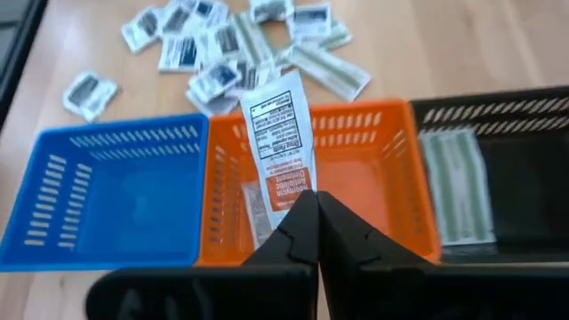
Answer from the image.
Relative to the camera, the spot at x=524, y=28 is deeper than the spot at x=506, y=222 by six centimetres.
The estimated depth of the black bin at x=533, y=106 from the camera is twenty-one centimetres.
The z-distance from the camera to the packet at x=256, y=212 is twenty-five centimetres.
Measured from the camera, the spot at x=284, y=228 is seven centimetres away.
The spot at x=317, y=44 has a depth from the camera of thirty centimetres.
